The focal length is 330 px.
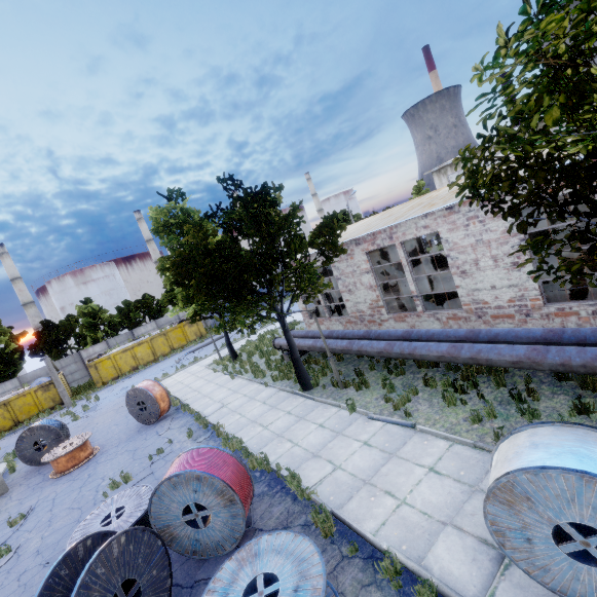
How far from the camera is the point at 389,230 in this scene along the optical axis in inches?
536

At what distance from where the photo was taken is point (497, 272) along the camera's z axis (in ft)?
36.0

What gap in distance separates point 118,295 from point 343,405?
6780cm

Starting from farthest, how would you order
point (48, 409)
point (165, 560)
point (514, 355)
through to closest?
point (48, 409)
point (514, 355)
point (165, 560)

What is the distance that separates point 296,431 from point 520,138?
9689 mm

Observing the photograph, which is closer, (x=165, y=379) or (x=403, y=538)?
(x=403, y=538)

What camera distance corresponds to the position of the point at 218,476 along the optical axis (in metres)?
6.75

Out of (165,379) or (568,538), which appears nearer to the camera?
(568,538)

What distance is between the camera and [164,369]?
92.8 feet

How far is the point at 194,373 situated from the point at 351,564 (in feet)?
63.1

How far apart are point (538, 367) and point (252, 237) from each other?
1068 centimetres

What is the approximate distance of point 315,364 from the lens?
1575 cm

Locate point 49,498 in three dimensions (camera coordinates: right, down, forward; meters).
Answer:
(-9.62, 7.73, 12.49)

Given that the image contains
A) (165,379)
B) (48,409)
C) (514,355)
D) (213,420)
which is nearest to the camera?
(514,355)

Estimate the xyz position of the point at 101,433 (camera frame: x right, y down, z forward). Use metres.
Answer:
(-10.93, 7.44, 17.94)

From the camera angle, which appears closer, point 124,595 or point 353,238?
point 124,595

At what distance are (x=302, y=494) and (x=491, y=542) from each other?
3920 millimetres

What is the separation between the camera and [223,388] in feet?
57.6

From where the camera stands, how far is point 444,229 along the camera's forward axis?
11.8m

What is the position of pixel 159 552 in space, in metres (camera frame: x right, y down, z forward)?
(-2.65, 4.84, 6.22)

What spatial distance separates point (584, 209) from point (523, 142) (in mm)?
16700

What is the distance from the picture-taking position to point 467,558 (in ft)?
17.1

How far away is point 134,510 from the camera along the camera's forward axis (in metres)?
8.16
